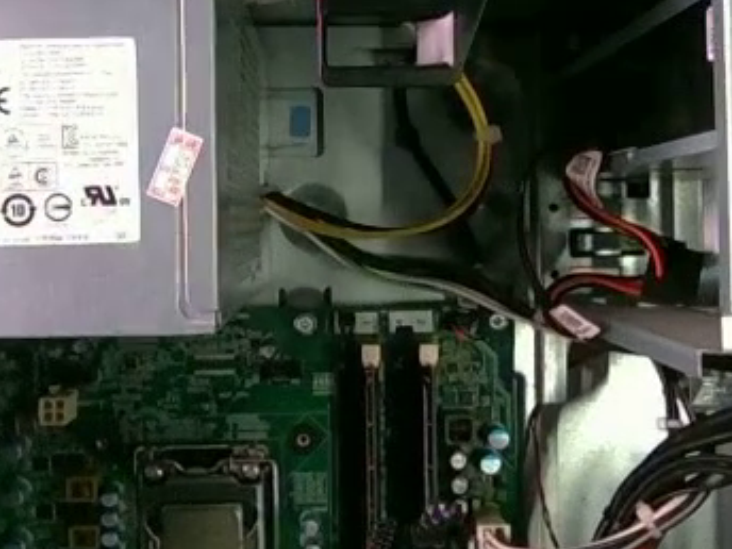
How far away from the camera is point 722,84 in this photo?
0.173 m

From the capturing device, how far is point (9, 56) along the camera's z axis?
0.170m

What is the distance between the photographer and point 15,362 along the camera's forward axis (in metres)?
0.314

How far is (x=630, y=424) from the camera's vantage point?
343mm

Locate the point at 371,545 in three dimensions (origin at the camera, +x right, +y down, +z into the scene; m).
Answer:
(0.002, 0.101, 0.320)

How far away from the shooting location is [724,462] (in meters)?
0.260

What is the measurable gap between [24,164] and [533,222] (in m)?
0.207

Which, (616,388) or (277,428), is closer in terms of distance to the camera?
(277,428)

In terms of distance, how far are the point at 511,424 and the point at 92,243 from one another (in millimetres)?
196

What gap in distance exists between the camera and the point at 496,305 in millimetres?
312

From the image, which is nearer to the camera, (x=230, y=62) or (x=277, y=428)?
(x=230, y=62)

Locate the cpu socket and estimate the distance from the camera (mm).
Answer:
[203,545], 316 mm

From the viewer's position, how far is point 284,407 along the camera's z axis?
0.320m

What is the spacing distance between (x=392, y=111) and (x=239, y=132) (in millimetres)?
118

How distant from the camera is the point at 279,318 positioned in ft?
1.046

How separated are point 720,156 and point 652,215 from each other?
0.155 meters

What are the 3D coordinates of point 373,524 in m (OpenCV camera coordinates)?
(0.003, 0.093, 0.320)

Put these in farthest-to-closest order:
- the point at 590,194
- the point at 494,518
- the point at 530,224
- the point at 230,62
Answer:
the point at 530,224 → the point at 494,518 → the point at 590,194 → the point at 230,62
